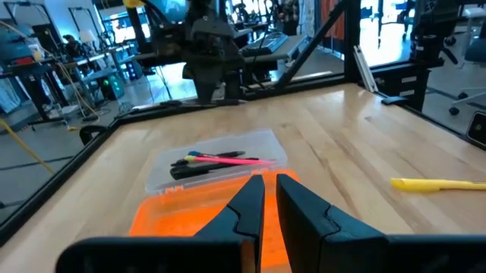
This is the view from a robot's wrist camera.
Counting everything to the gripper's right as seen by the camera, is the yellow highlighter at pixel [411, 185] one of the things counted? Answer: Yes.
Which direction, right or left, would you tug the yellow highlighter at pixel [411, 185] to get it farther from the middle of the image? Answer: Right.
